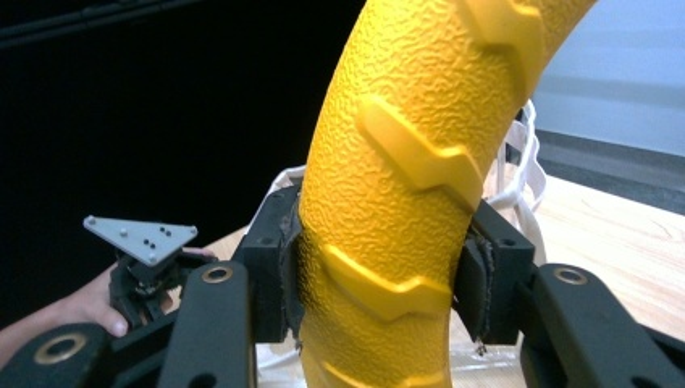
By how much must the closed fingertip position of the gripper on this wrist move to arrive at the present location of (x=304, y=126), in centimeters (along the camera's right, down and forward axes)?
(-15.6, -27.0, 127.6)

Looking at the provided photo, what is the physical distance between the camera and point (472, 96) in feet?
0.209

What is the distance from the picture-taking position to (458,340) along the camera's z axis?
339 mm

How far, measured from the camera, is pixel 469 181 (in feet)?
0.229

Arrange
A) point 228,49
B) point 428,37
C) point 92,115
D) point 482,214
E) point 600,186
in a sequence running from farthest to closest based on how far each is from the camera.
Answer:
point 600,186 > point 228,49 > point 92,115 > point 482,214 > point 428,37

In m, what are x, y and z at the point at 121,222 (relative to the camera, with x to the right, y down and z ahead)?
(-0.195, 0.026, 0.310)

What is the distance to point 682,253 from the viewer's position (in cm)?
36.3

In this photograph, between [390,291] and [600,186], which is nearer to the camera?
[390,291]

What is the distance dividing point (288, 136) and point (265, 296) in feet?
4.336

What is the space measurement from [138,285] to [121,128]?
2.852 ft

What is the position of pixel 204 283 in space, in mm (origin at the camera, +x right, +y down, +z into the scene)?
(-26, 17, 67)

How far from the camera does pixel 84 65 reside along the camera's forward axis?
920 millimetres

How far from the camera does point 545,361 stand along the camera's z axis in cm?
6.8

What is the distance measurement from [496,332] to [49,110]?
1181mm

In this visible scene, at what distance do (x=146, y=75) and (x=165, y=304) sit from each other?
34.82 inches

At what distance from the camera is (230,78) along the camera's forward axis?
1.155 metres

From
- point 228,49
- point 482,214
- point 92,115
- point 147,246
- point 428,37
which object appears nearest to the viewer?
point 428,37

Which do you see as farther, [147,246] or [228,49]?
[228,49]

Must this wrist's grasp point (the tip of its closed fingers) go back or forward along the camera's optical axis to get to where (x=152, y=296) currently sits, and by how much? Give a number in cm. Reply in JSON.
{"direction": "forward", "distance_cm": 22.3}

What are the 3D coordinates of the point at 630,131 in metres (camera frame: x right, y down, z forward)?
(1.295, -0.277, 1.561)

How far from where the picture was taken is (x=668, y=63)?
1.362 metres

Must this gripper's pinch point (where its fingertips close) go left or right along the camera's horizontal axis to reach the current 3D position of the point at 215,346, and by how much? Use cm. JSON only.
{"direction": "left", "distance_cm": 2.8}

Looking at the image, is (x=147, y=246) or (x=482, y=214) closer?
(x=482, y=214)

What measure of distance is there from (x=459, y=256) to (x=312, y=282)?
0.035 meters

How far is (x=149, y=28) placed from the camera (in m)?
0.973

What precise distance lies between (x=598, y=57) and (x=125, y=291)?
1883 mm

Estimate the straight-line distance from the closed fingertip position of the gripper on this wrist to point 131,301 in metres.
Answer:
0.308
